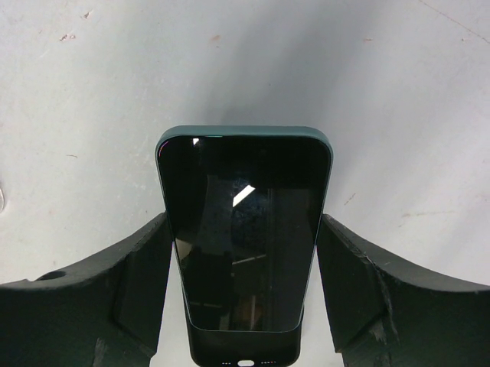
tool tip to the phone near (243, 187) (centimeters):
2.8
